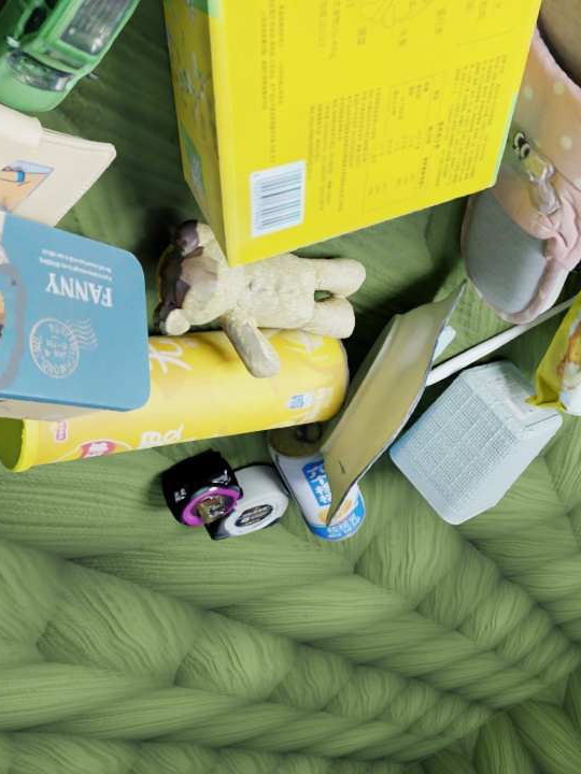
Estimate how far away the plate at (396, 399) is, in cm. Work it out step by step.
Opposite edges: (438, 299), (325, 524)
Actual span: about 17.7 cm
Span in pixels = sqrt((438 - 325)^2 + (524 - 299)^2) = 252 px
Focal length: about 990 px
Depth = focal length * actual span / span in pixels = 990 * 17.7 / 252 = 69.5 cm
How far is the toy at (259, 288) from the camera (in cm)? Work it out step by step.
Opposite edges: (158, 282), (353, 330)
Actual span: about 11.9 cm
Span in pixels = sqrt((353 - 158)^2 + (330 - 282)^2) = 201 px
Depth = focal length * actual span / span in pixels = 990 * 11.9 / 201 = 58.6 cm
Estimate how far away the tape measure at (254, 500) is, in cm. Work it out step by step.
Opposite edges: (271, 466), (213, 539)
Actual span: about 7.8 cm
Span in pixels = sqrt((271 - 213)^2 + (539 - 466)^2) = 93 px
Depth = focal length * actual span / span in pixels = 990 * 7.8 / 93 = 83.0 cm
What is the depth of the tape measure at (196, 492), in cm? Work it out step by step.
Opposite edges: (166, 503), (235, 475)
Actual span: about 5.8 cm
Span in pixels = sqrt((235 - 166)^2 + (503 - 475)^2) = 74 px
Depth = focal length * actual span / span in pixels = 990 * 5.8 / 74 = 77.6 cm
